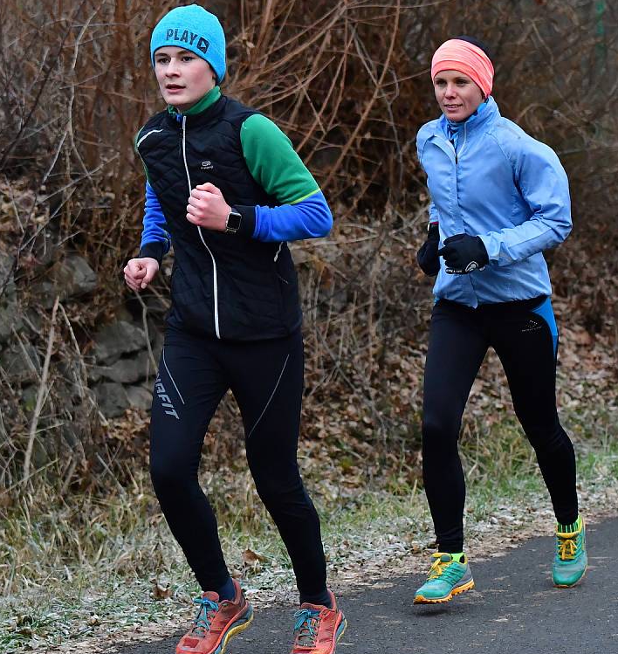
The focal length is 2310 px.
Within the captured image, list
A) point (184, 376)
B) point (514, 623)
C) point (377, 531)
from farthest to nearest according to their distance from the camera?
point (377, 531), point (514, 623), point (184, 376)

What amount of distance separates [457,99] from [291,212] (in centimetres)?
203

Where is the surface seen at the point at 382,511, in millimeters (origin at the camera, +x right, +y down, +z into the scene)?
(425, 1062, 13344)

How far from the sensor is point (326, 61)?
702 inches

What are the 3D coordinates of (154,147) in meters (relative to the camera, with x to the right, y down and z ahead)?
(-0.51, -0.59, 7.61)

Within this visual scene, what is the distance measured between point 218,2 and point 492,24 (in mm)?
3707

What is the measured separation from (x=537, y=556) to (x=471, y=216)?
269cm

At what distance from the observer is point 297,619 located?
26.9 ft

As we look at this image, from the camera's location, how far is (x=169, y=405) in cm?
751

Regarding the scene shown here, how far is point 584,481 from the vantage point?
14632 mm

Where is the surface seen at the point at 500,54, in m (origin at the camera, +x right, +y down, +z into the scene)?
(1.77, -2.51, 21.34)

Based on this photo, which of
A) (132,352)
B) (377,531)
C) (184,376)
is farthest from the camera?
(132,352)

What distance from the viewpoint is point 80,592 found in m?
9.99

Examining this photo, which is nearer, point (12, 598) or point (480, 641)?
point (480, 641)

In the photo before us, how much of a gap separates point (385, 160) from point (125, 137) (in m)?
5.72

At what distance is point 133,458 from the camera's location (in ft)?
47.7

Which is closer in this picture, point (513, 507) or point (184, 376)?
point (184, 376)

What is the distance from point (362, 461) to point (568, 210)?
290 inches

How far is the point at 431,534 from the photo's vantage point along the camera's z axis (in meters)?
12.2

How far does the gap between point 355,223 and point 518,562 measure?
28.1 ft

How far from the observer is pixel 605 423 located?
59.8ft

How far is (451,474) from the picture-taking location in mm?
9359
